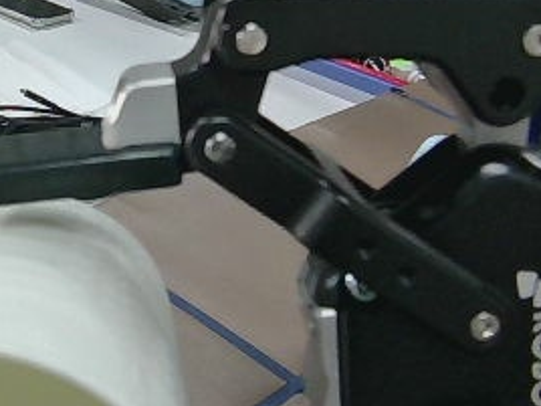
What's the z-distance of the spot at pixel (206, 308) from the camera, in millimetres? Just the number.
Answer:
660
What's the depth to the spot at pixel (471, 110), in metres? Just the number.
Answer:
0.174
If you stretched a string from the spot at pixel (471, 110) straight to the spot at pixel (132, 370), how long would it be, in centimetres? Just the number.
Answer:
7.8
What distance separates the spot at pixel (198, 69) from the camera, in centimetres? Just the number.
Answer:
15.9
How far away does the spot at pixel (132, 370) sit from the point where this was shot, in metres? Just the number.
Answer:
0.140
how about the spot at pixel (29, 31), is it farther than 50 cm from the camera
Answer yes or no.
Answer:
Yes.
